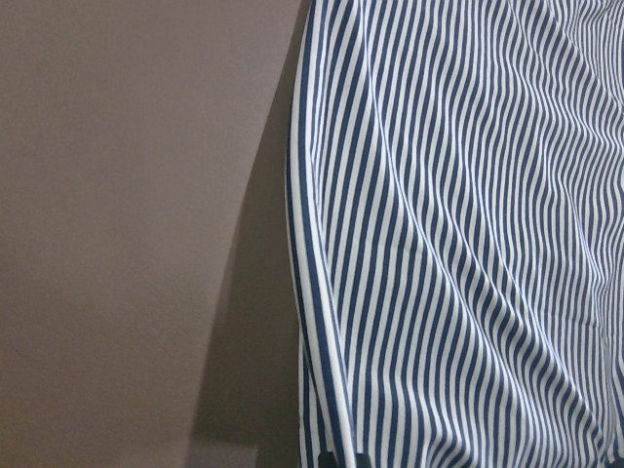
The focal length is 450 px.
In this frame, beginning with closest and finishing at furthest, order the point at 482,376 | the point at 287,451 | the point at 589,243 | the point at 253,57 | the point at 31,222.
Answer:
the point at 31,222, the point at 287,451, the point at 253,57, the point at 482,376, the point at 589,243

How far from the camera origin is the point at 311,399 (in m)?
0.170

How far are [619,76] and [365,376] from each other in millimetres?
314

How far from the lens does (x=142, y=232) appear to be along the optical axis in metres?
0.165

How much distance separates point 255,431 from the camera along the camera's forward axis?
0.573ft

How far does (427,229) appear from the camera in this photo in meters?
0.226

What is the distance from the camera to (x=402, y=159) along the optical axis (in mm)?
227

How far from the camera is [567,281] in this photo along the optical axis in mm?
277

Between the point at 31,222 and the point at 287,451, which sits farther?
the point at 287,451

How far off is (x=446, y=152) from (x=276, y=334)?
0.135 meters

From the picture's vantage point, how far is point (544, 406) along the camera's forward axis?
0.249 meters

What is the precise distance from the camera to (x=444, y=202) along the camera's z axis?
238 mm

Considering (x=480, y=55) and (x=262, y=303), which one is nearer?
(x=262, y=303)

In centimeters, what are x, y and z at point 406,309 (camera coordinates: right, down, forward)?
(4.4, 3.4, 21.2)

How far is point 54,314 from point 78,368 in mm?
19

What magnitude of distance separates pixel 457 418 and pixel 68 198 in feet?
0.633

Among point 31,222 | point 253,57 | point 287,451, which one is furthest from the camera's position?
point 253,57

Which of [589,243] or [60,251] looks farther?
[589,243]

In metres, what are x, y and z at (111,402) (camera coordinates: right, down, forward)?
(-0.068, 0.056, 0.152)

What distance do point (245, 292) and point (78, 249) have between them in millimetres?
62

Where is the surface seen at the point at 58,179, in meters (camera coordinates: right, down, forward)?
(-0.087, -0.019, 0.154)

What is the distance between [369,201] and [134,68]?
0.369 ft

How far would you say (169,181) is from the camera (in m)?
0.173
